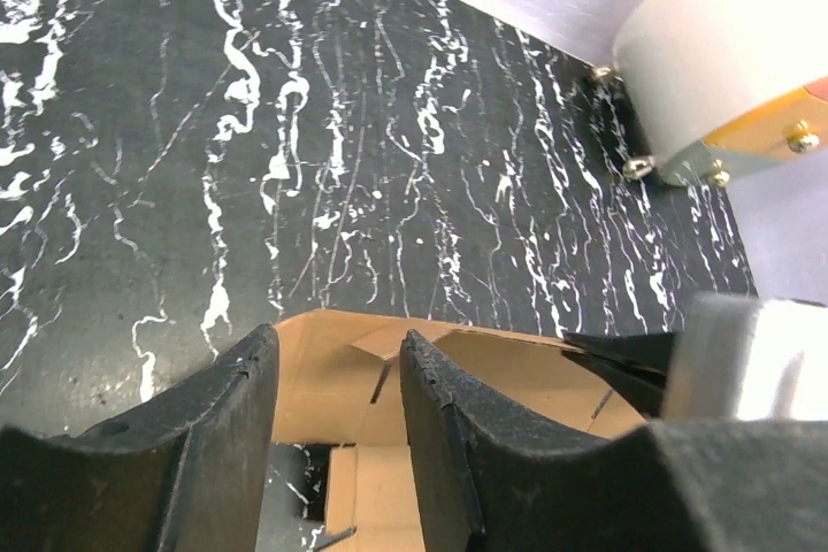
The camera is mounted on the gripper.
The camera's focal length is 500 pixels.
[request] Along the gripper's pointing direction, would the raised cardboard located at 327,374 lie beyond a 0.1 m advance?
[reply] no
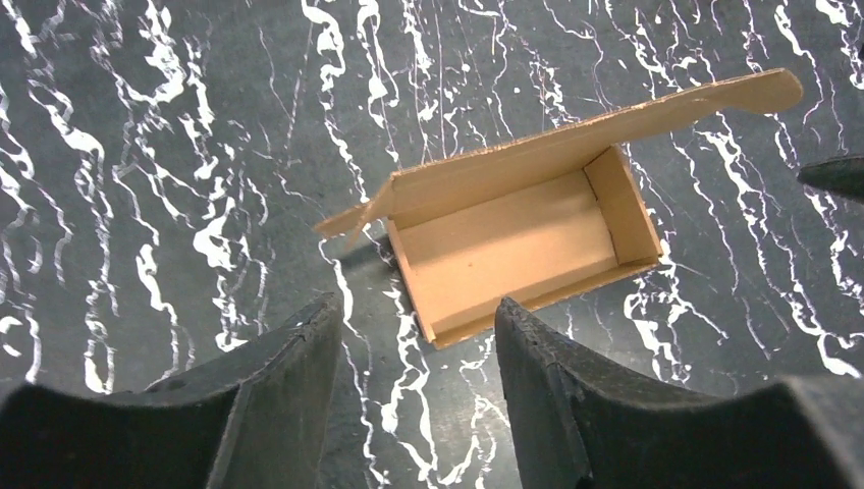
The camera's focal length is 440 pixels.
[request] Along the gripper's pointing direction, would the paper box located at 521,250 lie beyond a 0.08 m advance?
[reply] yes
